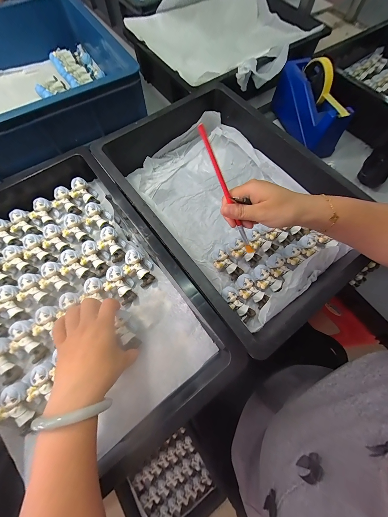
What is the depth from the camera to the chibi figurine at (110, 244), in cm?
35.4
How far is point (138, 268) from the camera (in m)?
0.32
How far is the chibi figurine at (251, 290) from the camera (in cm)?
34.7
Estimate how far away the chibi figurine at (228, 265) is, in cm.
36.8
